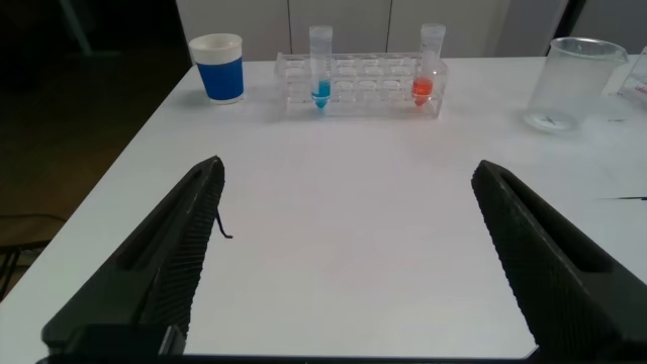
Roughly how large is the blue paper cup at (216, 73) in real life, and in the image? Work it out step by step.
Physical size ≈ 10.8 cm
Opposite edges: (215, 33), (217, 103)
Apparent size = √((217 - 215)² + (103 - 33)²) = 70 px
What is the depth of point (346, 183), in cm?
37.4
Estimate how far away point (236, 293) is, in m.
0.273
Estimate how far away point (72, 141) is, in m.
1.904
